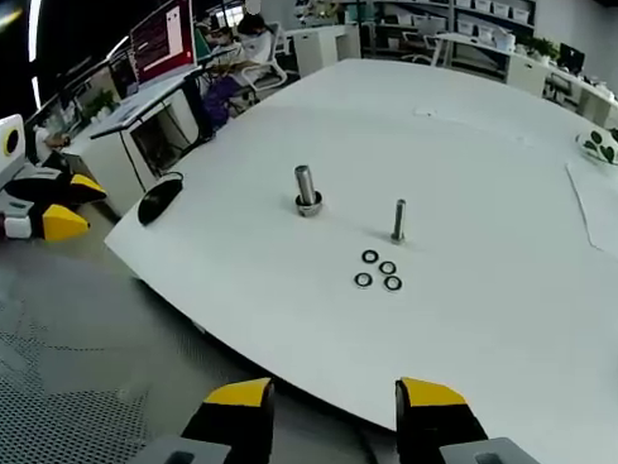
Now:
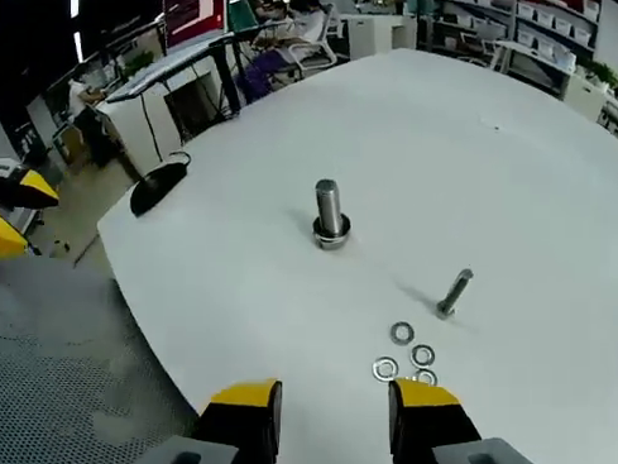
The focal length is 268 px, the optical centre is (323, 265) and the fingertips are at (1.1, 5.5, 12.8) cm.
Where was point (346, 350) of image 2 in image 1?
[332, 274]
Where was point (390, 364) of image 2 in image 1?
[365, 277]
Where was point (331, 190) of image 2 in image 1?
[306, 172]
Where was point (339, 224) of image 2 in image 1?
[313, 197]
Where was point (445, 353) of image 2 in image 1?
[404, 264]
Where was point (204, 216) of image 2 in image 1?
[206, 214]
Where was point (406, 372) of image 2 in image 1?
[378, 280]
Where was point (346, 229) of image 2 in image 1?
[319, 200]
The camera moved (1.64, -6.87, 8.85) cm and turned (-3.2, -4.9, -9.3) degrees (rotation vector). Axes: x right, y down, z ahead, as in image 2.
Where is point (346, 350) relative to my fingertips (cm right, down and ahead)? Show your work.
In image 1: (332, 274)
Lens distortion: small
Without the rotation = (332, 274) rotated by (3.2, 4.9, 9.3) degrees = (355, 262)
Parallax in y = 262 - 350 = -88 px
Pixels from centre = 262 - 265 = -3 px
Depth = (focal length * move down - pixels from centre * move ahead) / parallax = (268 * (-6.87) - (-3) * 8.85) / (-88) = (-1841.16 - (-26.55)) / (-88) = -1814.61 / (-88) = 20.6 cm
Right of the camera ≈ 1.9 cm
Down from the camera ≈ 6.9 cm
From the fingertips = (right, down, depth) - fingertips = (1.9, 6.9, 20.6) - (1.1, 5.5, 12.8) = (0.8, 1.4, 7.8) cm
Between the fingers? no
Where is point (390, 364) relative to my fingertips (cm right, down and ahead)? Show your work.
In image 1: (365, 277)
Lens distortion: too large to triangulate
Estimated depth ≈ 18.8 cm
Right of the camera ≈ 5.0 cm
Down from the camera ≈ 7.5 cm
From the fingertips = (right, down, depth) - fingertips = (5.0, 7.5, 18.8) - (1.1, 5.5, 12.8) = (3.9, 2.0, 6.0) cm
Between the fingers? no
